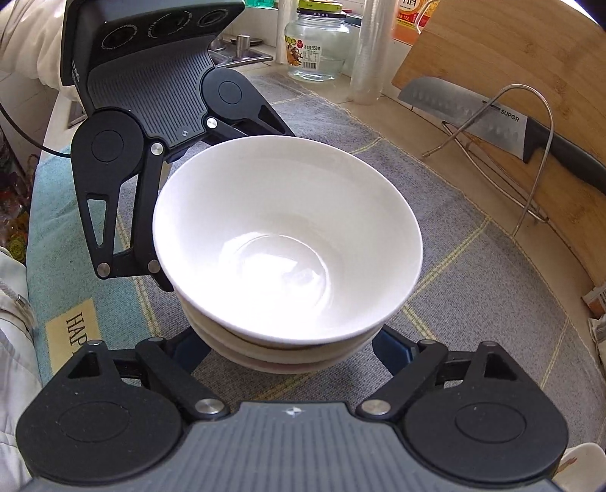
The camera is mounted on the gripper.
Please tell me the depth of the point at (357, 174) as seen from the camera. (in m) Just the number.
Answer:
0.131
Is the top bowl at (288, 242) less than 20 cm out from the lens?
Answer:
Yep
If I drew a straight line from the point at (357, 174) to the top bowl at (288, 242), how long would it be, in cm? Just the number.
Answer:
4.9
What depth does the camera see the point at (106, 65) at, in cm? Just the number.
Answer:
9.6
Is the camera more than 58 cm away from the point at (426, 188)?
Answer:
Nope
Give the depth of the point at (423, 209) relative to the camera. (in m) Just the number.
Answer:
0.246
